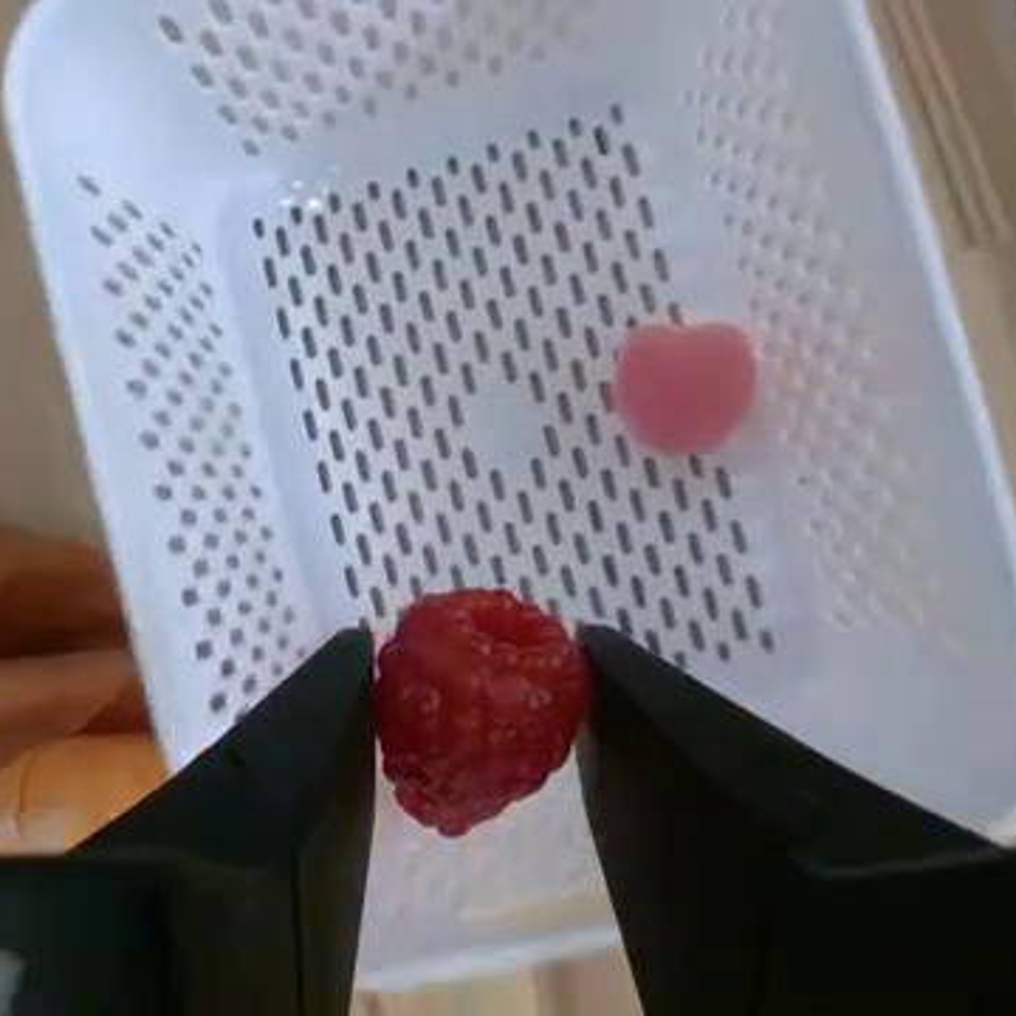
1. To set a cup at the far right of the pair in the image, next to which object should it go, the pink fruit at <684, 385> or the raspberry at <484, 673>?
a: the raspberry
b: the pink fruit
b
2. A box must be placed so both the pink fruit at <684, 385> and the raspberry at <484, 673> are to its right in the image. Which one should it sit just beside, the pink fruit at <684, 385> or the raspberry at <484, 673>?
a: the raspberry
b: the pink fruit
a
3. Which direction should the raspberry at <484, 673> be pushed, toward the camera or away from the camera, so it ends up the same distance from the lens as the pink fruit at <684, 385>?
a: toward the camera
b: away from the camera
b
